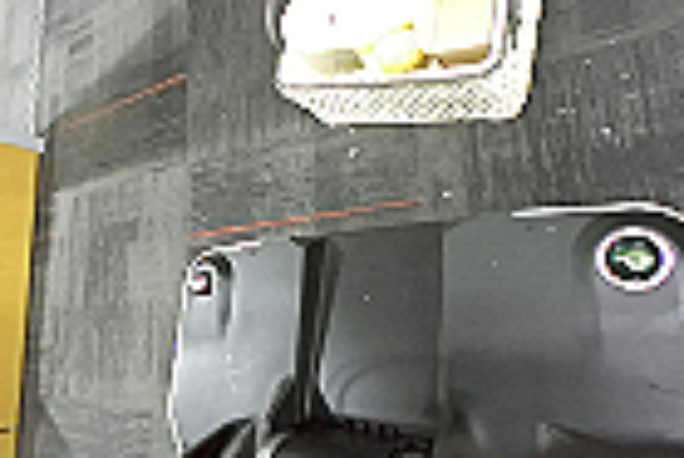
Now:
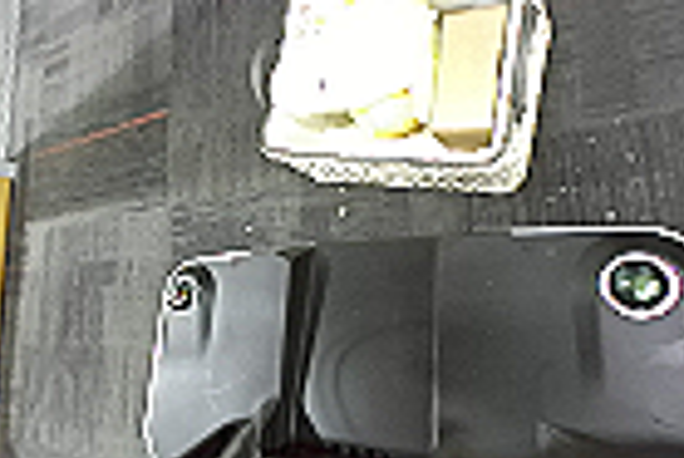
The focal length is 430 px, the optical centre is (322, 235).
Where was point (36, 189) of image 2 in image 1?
[63, 160]
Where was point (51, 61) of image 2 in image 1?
[75, 39]
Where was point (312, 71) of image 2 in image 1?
[322, 6]
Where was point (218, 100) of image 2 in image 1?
[234, 60]
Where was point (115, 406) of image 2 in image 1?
[140, 355]
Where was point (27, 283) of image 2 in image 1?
[55, 248]
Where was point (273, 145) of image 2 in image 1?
[286, 81]
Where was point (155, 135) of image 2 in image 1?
[174, 98]
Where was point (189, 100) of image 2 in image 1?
[206, 63]
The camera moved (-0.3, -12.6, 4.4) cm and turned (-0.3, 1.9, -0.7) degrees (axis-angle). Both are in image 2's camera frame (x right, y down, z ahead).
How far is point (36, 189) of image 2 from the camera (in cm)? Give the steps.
Match in image 1: (63, 160)
Lens distortion: small
With the camera's turn undone = (63, 160) rotated by (0.3, -1.9, 0.7) degrees = (44, 153)
Parallax in y = 153 - 189 = -36 px
Pixels from centre = 153 - 235 = -82 px
Depth = (focal length * move down - pixels from centre * move ahead) / parallax = (430 * (-12.6) - (-82) * 4.4) / (-36) = (-5418 - (-360.8)) / (-36) = -5057.2 / (-36) = 140.5 cm
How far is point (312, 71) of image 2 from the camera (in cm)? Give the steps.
Match in image 1: (322, 6)
Lens distortion: small
With the camera's turn undone = (322, 6) rotated by (0.3, -1.9, 0.7) degrees = (311, 3)
Parallax in y = 3 - 71 = -68 px
Pixels from centre = 3 - 235 = -232 px
Depth = (focal length * move down - pixels from centre * move ahead) / parallax = (430 * (-12.6) - (-232) * 4.4) / (-68) = (-5418 - (-1020.8)) / (-68) = -4397.2 / (-68) = 64.7 cm
